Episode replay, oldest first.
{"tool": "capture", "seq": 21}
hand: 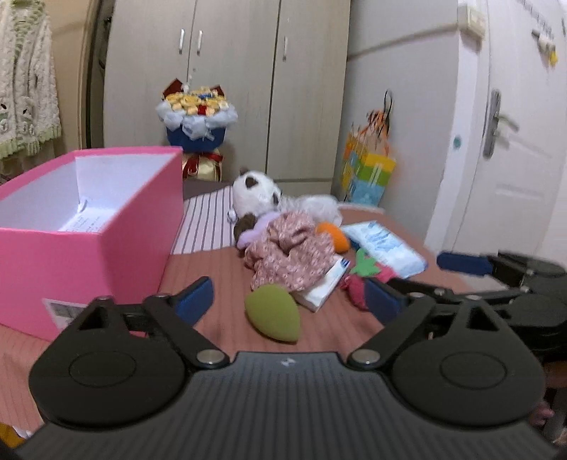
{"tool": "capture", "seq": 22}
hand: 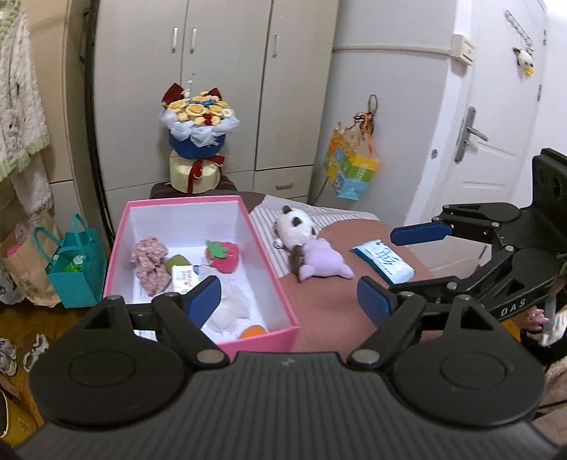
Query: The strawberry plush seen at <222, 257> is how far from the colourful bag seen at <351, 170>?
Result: 68.8 cm
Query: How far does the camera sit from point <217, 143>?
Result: 84.9 cm
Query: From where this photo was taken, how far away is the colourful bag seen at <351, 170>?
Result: 96.7 cm
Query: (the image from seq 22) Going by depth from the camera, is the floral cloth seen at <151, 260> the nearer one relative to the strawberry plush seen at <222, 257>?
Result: Yes
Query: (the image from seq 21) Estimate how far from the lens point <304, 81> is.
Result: 104.3 cm
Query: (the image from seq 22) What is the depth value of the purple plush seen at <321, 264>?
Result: 46.3 cm
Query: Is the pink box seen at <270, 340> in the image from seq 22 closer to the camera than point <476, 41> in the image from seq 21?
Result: Yes
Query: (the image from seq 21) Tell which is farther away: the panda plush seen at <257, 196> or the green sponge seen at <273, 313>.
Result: The panda plush
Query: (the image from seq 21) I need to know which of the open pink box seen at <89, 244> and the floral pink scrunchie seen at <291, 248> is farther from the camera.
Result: The floral pink scrunchie
